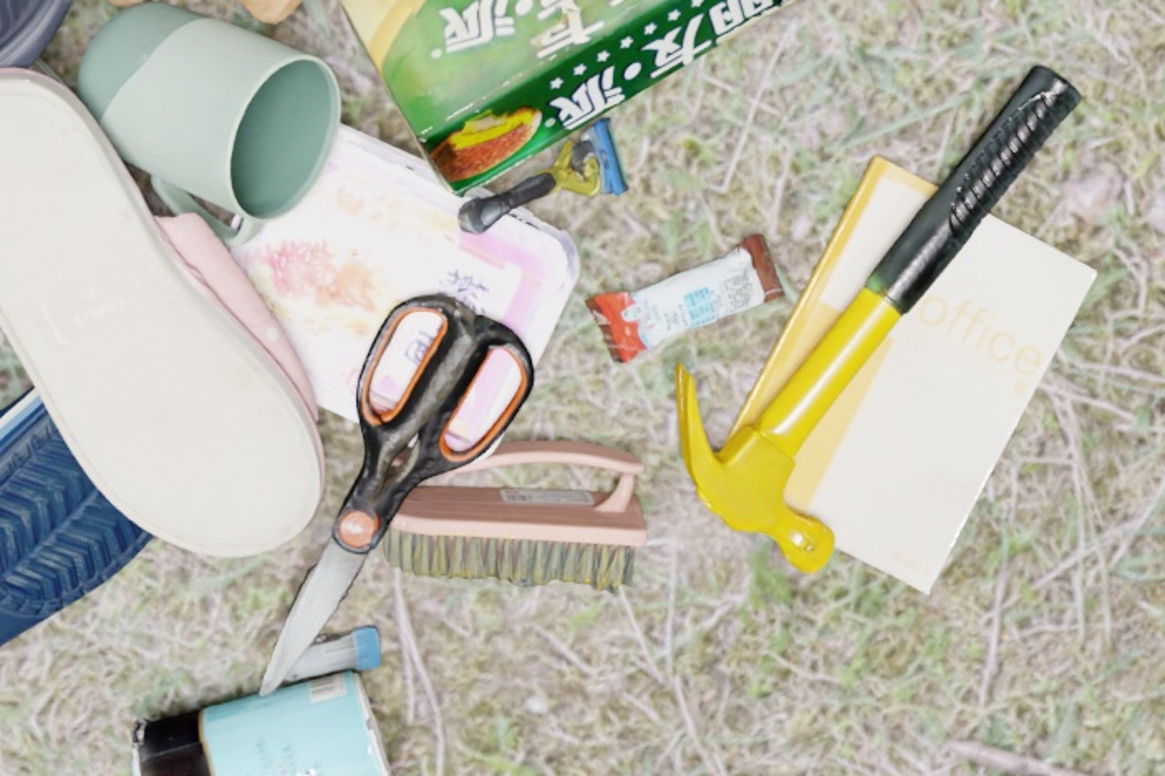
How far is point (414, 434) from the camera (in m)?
0.76
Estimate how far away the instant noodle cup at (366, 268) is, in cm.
80.5
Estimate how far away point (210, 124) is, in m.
0.70
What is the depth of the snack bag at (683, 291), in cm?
83.1
